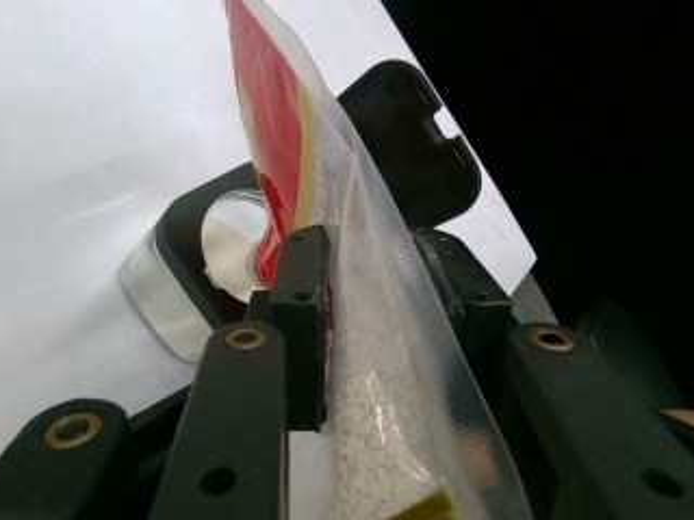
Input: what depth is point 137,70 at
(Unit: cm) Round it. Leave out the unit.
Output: 29
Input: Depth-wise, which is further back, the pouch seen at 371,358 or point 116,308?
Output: point 116,308
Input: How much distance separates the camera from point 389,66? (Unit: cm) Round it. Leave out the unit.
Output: 20
